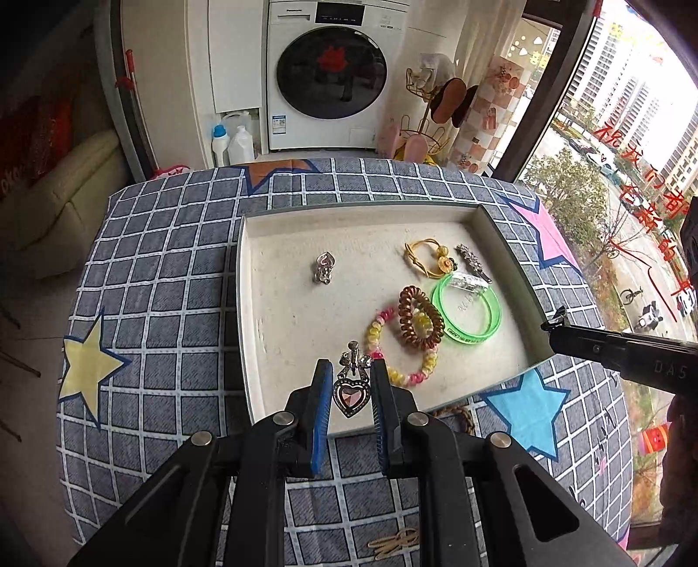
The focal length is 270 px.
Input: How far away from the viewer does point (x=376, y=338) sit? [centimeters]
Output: 22.4 centimeters.
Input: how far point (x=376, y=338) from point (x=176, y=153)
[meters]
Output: 1.105 meters.
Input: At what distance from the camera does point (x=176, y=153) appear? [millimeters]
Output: 794 millimeters.
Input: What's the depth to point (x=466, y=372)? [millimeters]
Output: 227 millimeters.
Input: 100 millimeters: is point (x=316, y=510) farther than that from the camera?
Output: Yes.
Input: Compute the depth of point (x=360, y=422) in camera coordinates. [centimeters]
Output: 19.6 centimeters.
